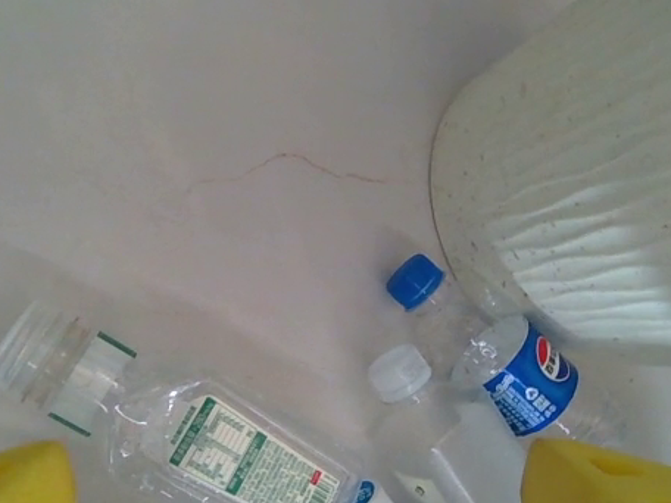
<question>Suppose someone at the camera is told the blue-capped Pepsi-labelled bottle located at (543, 396) is rightward of the green-and-white label located at (219, 447). Were they told the truth?
(a) no
(b) yes</question>
<answer>(b)</answer>
<question>Looking at this photo, which side of the green-and-white label located at (219, 447) holds the blue-capped Pepsi-labelled bottle located at (543, 396), right or left?
(a) left
(b) right</question>
<answer>(b)</answer>
